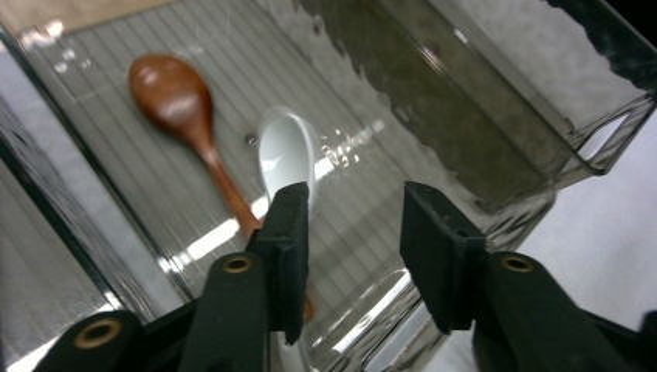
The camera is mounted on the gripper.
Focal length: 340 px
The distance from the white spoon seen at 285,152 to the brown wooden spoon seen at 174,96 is 3 in.
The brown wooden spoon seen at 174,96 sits 8 in from the camera.
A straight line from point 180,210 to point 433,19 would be 7 in long.
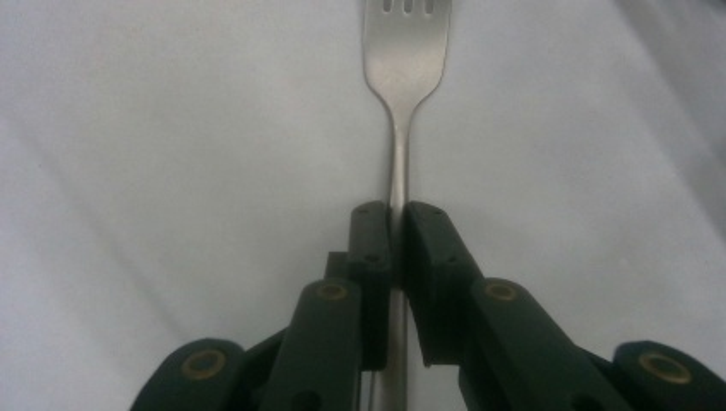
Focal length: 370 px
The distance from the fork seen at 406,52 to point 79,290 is 5 in.
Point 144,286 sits 4 in from the camera.
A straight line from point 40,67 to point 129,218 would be 2 in long.
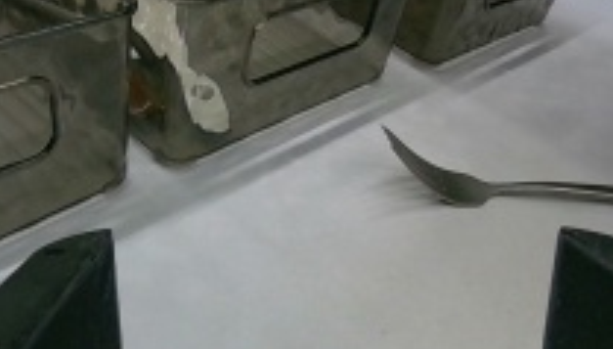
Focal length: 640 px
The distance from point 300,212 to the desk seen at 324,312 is 2 in.
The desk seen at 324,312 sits 9 in from the camera.
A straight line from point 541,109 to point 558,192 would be 3 in long.
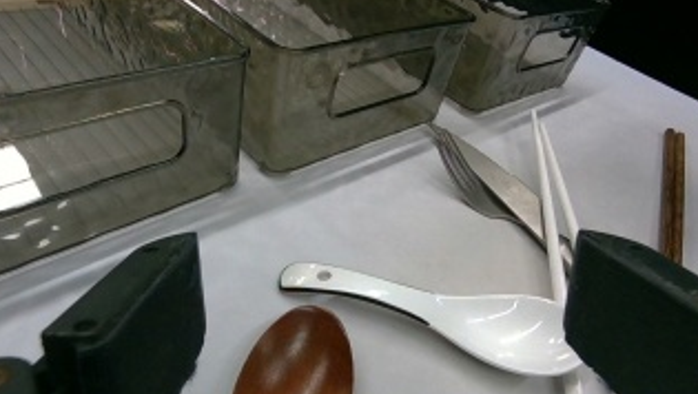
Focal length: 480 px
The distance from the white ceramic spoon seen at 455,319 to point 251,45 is 6 in.
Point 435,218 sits 11 in from the camera.
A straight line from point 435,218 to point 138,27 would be 8 in long.
